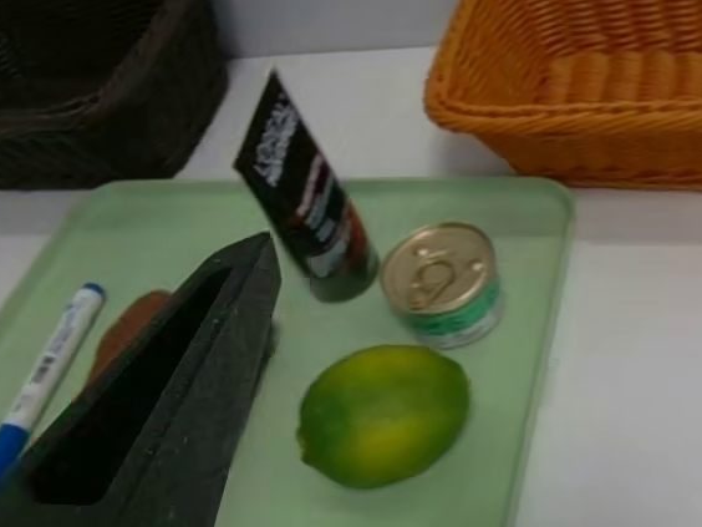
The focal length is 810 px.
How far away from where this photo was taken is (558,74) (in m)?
0.563

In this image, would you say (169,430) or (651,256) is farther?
(651,256)

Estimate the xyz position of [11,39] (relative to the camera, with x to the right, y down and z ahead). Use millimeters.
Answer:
(-289, -196, 787)

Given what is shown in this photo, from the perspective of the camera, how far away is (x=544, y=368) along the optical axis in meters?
0.411

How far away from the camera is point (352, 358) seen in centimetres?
38.8

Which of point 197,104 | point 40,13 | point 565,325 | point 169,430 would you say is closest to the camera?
point 169,430

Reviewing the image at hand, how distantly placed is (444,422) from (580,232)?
16.2 centimetres

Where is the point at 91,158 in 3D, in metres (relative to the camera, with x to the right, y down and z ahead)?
(-0.178, -0.073, 0.623)

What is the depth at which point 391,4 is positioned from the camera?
0.641 meters

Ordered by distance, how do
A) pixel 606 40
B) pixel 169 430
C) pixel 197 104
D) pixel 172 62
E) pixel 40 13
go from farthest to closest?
pixel 40 13 → pixel 197 104 → pixel 172 62 → pixel 606 40 → pixel 169 430

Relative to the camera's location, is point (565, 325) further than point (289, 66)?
No

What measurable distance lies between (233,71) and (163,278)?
0.740ft

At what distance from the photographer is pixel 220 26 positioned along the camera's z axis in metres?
0.716

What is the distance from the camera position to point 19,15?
764mm

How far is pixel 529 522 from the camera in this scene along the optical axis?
0.366 metres

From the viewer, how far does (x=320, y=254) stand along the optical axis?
461 mm

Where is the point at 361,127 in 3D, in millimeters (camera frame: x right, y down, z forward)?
(10, -99, 603)

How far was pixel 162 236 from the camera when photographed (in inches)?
23.40

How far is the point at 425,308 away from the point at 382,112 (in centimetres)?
22.7

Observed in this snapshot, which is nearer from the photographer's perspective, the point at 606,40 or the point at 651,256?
the point at 651,256

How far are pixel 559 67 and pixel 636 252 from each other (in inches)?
7.15

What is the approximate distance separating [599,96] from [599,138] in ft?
0.387

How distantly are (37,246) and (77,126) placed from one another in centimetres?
12.0
